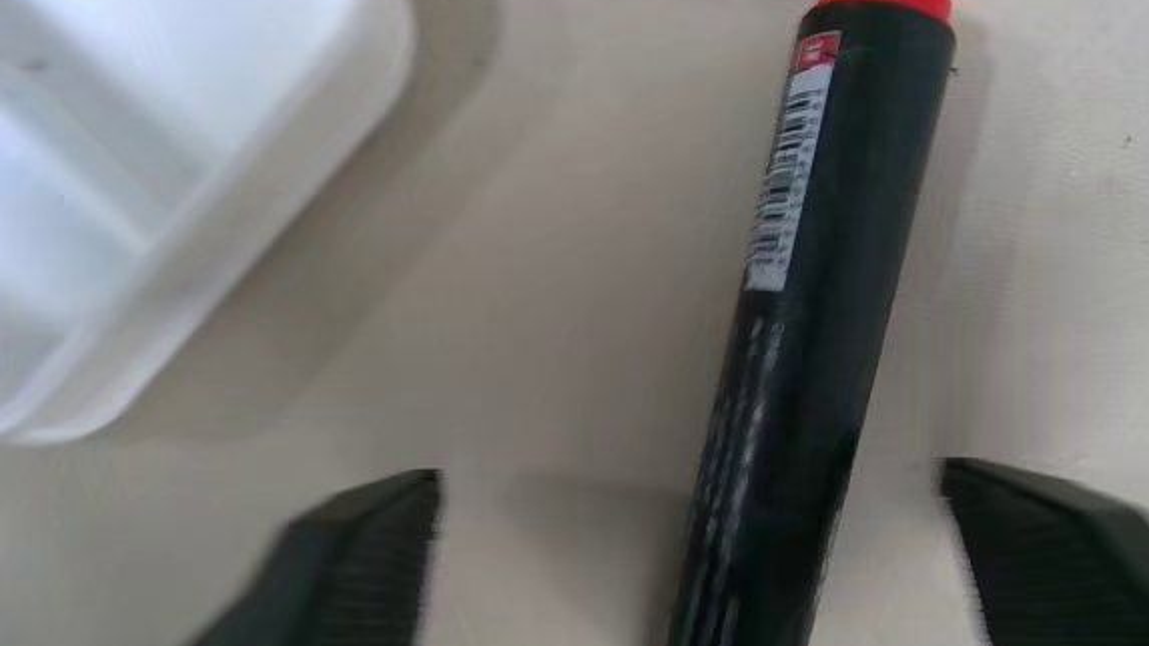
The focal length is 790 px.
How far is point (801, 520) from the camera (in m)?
0.09
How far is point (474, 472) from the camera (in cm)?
10.7
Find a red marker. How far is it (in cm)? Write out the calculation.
Pixel: (875, 43)
Endpoints: (710, 423), (854, 458)
Size in the image = √((854 - 710)² + (458 - 423)²) = 148 px
Physical size ≈ 1.7 cm
Depth = focal length · physical size / size in the image = 790 · 1.7 / 148 = 9.1 cm
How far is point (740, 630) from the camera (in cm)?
9.2
